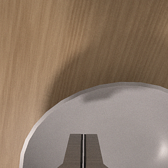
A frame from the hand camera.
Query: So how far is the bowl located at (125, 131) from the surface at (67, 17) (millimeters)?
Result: Around 131 mm.
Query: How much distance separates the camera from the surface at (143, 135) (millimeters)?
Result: Around 179 mm.
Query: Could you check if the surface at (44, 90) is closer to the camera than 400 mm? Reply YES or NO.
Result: YES.
